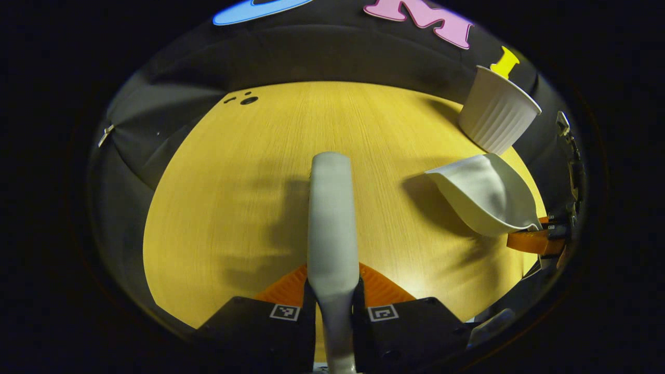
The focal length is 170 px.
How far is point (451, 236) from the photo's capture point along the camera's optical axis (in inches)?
7.16

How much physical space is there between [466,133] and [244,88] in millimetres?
720

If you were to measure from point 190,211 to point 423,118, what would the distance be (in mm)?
532

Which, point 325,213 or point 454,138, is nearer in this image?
point 325,213

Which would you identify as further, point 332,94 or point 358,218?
point 332,94

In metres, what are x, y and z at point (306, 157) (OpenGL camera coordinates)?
(-0.039, 0.057, -0.249)

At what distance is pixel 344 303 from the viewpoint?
8.8 cm

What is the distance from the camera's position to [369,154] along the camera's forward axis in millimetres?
256

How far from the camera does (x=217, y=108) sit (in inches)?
14.40

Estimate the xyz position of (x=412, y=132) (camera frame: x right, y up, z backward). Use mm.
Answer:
(168, 137, -296)

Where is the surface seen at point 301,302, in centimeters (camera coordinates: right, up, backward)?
(-1.8, -7.6, -7.8)

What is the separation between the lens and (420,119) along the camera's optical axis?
12.94 inches

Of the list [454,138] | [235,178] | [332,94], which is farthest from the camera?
[332,94]

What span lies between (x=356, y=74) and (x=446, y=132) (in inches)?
13.44

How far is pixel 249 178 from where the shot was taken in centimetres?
22.6

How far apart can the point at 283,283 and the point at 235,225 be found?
131 mm

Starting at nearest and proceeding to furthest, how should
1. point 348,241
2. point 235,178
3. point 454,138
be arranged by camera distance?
point 348,241, point 235,178, point 454,138

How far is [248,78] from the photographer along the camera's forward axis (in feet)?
1.249

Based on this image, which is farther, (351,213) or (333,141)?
(333,141)

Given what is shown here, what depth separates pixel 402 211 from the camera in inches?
8.04

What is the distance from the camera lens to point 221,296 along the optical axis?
130 millimetres

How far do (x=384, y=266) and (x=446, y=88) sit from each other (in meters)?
0.678

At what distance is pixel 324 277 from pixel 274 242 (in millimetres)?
103
